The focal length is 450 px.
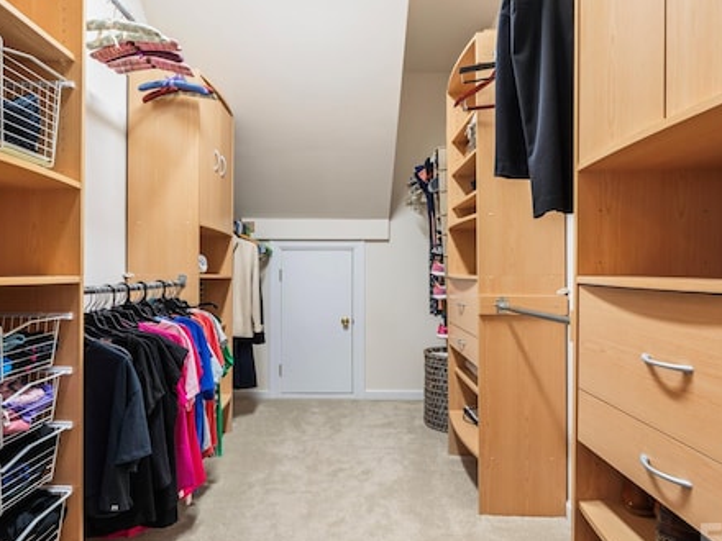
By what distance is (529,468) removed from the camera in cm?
220

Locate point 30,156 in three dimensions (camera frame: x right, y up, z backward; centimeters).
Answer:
(-92, 32, -121)

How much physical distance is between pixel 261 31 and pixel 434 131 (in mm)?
1784

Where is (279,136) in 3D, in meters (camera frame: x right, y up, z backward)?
(-0.64, 1.04, -3.49)

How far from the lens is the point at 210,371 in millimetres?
2090

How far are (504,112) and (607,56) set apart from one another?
41cm

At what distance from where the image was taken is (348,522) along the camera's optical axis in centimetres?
212

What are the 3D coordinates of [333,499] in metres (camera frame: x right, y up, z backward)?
(-0.15, -1.18, -2.33)

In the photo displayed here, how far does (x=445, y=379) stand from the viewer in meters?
3.37

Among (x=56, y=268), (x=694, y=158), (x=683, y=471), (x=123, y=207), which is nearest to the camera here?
(x=683, y=471)

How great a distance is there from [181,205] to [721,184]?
2361 millimetres

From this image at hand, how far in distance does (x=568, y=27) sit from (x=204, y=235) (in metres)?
2.48

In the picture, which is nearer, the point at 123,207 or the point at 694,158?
the point at 694,158

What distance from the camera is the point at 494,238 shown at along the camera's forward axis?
219 cm

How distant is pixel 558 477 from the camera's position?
2201 millimetres

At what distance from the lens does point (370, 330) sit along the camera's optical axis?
4296 mm

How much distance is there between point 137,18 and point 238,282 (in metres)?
1.82

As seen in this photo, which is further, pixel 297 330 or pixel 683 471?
pixel 297 330

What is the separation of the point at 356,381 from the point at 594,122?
351 cm

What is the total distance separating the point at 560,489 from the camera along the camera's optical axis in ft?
7.23

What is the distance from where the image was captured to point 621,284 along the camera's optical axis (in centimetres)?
99

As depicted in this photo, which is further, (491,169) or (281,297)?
(281,297)

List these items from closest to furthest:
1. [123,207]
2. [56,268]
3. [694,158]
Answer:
1. [694,158]
2. [56,268]
3. [123,207]
